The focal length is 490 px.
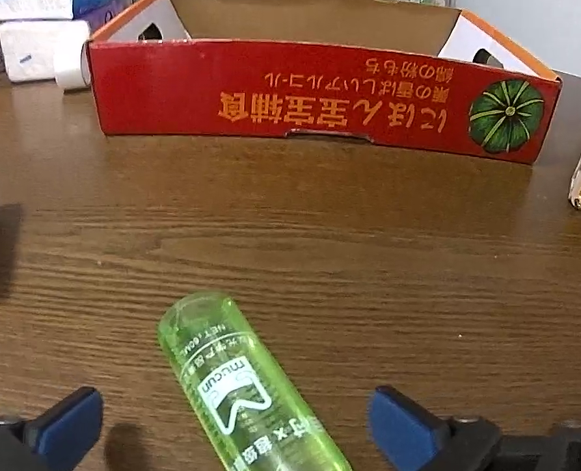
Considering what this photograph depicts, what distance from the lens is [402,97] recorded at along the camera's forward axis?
0.311 m

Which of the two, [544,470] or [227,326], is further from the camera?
[227,326]

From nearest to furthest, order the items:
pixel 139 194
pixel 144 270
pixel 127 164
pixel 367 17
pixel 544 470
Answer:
1. pixel 544 470
2. pixel 144 270
3. pixel 139 194
4. pixel 127 164
5. pixel 367 17

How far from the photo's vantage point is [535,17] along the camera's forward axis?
3.973 feet

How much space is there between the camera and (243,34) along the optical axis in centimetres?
49.7

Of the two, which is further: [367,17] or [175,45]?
[367,17]

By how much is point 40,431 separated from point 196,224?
0.169 metres

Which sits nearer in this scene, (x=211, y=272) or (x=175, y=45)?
(x=211, y=272)

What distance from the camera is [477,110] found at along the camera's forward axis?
315mm

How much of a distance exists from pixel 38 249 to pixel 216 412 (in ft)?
0.488

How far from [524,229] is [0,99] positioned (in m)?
0.452

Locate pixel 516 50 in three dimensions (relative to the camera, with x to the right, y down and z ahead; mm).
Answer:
(195, -159, 362)

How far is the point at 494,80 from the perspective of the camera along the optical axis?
299 mm

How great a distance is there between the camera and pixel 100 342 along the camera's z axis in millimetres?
186

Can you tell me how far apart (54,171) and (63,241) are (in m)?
0.078

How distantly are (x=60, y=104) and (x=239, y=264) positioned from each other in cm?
26.2

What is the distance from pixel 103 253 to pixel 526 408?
0.686ft

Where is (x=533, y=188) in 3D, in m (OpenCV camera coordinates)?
(0.173, -0.036, 0.315)

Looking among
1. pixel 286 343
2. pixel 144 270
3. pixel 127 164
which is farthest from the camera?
pixel 127 164

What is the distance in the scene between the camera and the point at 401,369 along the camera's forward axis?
18.8cm

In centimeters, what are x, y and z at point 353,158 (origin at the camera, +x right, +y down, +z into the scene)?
(4.2, -5.1, 31.8)

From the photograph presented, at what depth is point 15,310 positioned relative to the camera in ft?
0.641

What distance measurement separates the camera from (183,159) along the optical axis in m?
0.305
